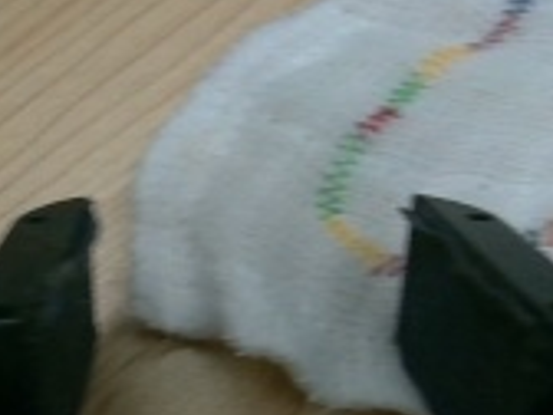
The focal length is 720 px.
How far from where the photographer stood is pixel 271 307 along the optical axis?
0.354ft

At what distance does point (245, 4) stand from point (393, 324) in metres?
0.07

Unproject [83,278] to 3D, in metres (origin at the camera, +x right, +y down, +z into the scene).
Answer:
(-0.025, 0.009, 0.089)

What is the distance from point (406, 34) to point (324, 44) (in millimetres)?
16

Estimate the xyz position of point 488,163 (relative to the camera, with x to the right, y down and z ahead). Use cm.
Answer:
(3.5, -0.7, 12.7)

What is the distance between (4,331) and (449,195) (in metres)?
0.08

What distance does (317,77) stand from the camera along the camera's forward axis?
5.21 inches

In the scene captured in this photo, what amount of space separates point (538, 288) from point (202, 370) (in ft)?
0.16

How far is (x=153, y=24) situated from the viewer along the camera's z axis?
5.47 inches

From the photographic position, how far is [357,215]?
0.380 ft

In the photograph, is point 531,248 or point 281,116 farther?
point 281,116

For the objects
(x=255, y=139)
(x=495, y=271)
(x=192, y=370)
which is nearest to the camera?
(x=495, y=271)

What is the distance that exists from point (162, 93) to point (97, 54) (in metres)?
0.02

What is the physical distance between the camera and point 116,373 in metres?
0.10

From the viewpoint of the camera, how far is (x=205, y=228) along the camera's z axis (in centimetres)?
11.4

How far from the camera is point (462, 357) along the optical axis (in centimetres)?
8.3

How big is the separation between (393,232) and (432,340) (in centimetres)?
2.3

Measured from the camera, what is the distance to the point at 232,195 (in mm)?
118

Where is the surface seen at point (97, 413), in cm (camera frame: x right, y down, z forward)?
(-2.6, 3.0, 10.0)

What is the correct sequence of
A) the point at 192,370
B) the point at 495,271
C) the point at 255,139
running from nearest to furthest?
the point at 495,271, the point at 192,370, the point at 255,139

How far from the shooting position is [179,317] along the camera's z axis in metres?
0.11

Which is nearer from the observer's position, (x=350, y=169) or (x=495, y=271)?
(x=495, y=271)

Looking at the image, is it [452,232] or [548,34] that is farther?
[548,34]
